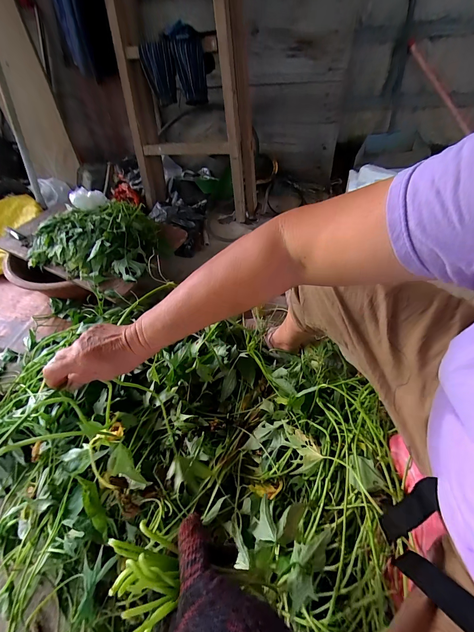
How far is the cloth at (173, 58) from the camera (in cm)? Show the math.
Edges: (175, 23), (175, 103)
Actual span: about 32.8 cm
Span in pixels = 103 - 23 = 80 px
Focal length: about 280 px
Depth = focal length * actual span / span in pixels = 280 * 32.8 / 80 = 114.8 cm
